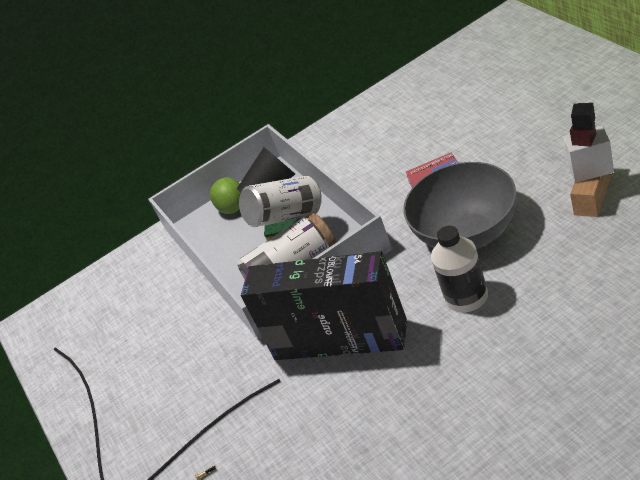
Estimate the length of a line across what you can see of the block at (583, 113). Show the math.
Real size ≈ 3.8 cm
Edges: (583, 103), (583, 129)
Apparent size = 129 − 103 = 26 px
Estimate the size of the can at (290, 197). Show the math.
Real size ≈ 13.1 cm
Edges: (240, 208), (320, 192)
Apparent size = √((320 − 240)² + (208 − 192)²) = 82 px
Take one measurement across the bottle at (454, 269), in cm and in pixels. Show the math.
Real size ≈ 6.3 cm
Edges: (436, 275), (479, 262)
Apparent size = √((479 − 436)² + (275 − 262)²) = 45 px
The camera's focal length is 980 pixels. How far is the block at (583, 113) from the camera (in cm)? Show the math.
Distance from the camera = focal length × real size ÷ apparent size = 980 × 3.8 ÷ 26 = 143.2 cm
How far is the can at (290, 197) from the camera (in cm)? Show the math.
Distance from the camera = focal length × real size ÷ apparent size = 980 × 13.1 ÷ 82 = 156.6 cm
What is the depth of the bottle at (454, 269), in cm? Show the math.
Distance from the camera = focal length × real size ÷ apparent size = 980 × 6.3 ÷ 45 = 137.2 cm
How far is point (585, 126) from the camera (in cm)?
141.7
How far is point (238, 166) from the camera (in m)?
1.803
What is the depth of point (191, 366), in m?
1.518
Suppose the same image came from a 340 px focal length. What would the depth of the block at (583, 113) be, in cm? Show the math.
Distance from the camera = focal length × real size ÷ apparent size = 340 × 3.8 ÷ 26 = 49.7 cm
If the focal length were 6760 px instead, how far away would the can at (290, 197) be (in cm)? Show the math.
Distance from the camera = focal length × real size ÷ apparent size = 6760 × 13.1 ÷ 82 = 1080.0 cm
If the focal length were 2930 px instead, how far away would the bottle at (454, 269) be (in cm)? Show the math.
Distance from the camera = focal length × real size ÷ apparent size = 2930 × 6.3 ÷ 45 = 410.2 cm
